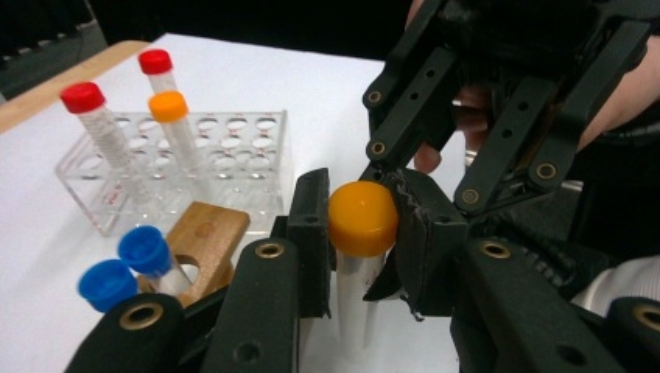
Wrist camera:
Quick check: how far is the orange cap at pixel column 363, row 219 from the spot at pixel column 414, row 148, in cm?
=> 5.7 cm
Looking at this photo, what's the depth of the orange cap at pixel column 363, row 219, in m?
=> 0.096 m
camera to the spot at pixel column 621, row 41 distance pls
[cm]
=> 9.9 cm
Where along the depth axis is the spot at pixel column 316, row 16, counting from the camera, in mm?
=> 924 mm
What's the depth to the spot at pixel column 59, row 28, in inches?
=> 79.9 in
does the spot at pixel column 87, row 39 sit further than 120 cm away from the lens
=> yep
